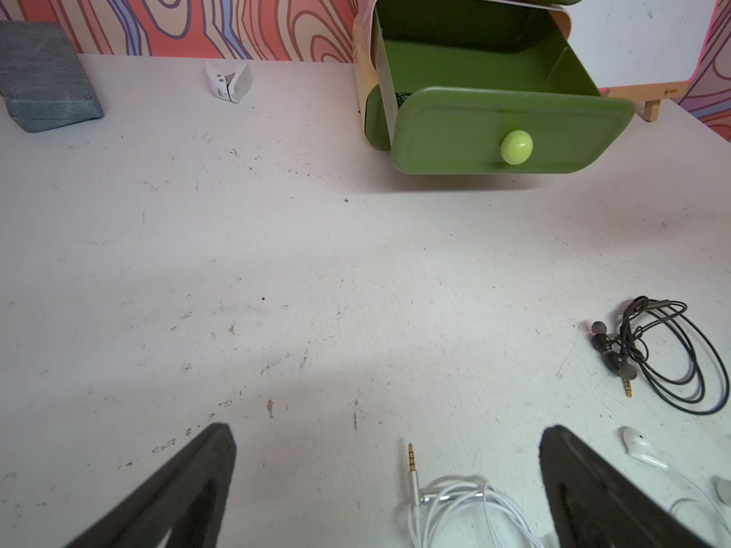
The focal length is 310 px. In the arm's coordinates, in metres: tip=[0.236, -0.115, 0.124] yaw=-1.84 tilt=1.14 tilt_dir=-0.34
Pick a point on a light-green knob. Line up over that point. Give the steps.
Light-green knob: pixel (516, 149)
Going straight down, the gripper lands at: (365, 482)
Gap right in the image: about 0.098 m
Gap up in the image: about 0.193 m
Image right, in the arm's axes = (cos(yaw), sin(yaw)) = (cos(-1.84), sin(-1.84)) = (-0.266, -0.964)
Image up, in the arm's axes = (-sin(yaw), cos(yaw)) = (0.964, -0.266)
Move = gap right * image right + gap up * image up = 0.098 * (-0.266, -0.964) + 0.193 * (0.964, -0.266) = (0.160, -0.146) m
Target = tip + move = (0.236, -0.115) + (0.160, -0.146) = (0.396, -0.261) m
Length of the move = sqrt(0.160^2 + (-0.146)^2) = 0.217 m
Already lined up (within 0.02 m)? 0.217 >= 0.02, so no
